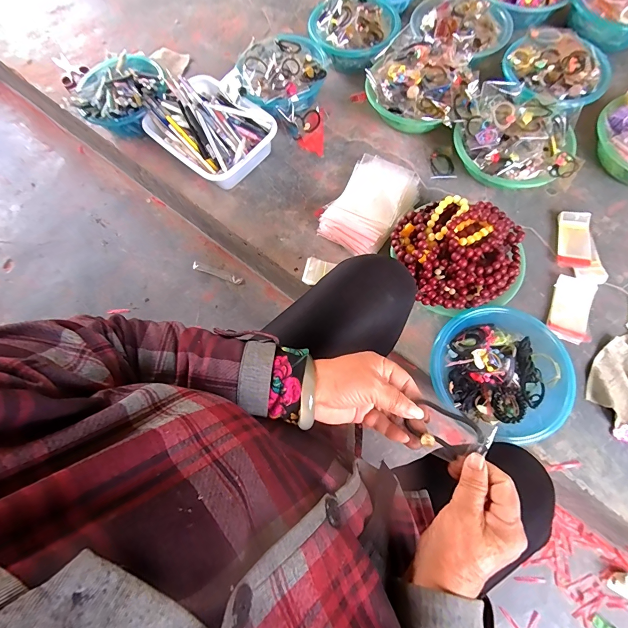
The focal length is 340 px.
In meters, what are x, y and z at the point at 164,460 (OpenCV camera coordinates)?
(-0.087, 0.086, 0.201)

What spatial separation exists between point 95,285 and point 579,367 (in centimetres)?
122.0

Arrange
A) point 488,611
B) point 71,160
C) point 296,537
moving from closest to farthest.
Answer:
point 296,537 < point 488,611 < point 71,160

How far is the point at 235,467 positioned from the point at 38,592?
0.111 metres

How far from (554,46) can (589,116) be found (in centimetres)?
18.0

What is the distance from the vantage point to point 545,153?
705 mm

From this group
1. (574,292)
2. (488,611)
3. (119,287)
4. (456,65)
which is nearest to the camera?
(488,611)

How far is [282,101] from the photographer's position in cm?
79.3

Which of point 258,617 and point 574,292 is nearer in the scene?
point 258,617

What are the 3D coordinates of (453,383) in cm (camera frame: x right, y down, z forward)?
(25.5, 12.7, 62.9)

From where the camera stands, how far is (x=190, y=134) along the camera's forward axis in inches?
29.90

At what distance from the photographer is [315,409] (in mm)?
332

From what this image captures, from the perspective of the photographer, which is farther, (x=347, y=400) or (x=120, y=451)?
(x=347, y=400)

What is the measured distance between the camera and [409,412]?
0.333 m

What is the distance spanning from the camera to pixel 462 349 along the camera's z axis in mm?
634

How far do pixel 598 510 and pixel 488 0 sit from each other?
114.7 cm

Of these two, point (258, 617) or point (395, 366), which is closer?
point (258, 617)

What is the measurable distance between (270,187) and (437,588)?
766mm

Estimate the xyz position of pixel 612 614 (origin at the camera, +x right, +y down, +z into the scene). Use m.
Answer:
(0.585, 0.590, 0.674)

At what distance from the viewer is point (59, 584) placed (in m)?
0.117

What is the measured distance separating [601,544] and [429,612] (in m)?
0.714

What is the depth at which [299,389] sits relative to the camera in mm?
320

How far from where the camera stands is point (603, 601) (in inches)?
26.90
